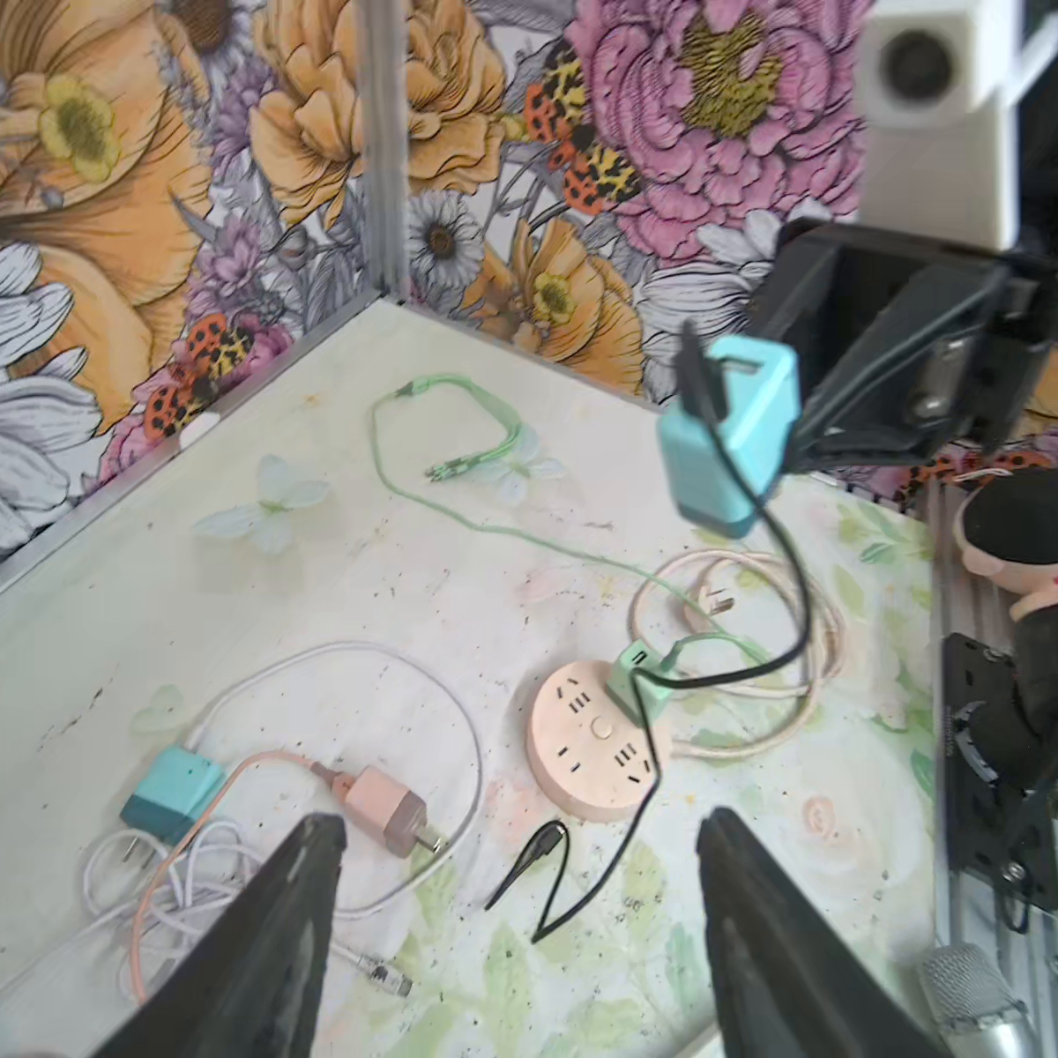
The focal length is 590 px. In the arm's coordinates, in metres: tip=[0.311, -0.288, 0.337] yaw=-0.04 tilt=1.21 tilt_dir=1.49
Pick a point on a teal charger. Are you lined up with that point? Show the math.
Teal charger: at (750, 380)
Where the gripper would land if it went straight down: (460, 1029)
Offset right in the image ≈ 0.067 m
Offset up in the image ≈ 0.112 m
Image right, in the arm's axes = (cos(yaw), sin(yaw)) = (cos(-0.04), sin(-0.04)) = (0.999, -0.040)
Image up, in the arm's axes = (-sin(yaw), cos(yaw)) = (0.040, 0.999)
Move = offset right × image right + offset up × image up = 0.067 × (0.999, -0.040) + 0.112 × (0.040, 0.999) = (0.071, 0.109) m
Target = tip + move = (0.311, -0.288) + (0.071, 0.109) = (0.382, -0.179) m
Distance to move = √(0.071² + 0.109²) = 0.130 m
Lined up (within 0.02 m)? 0.130 ≥ 0.02, so no
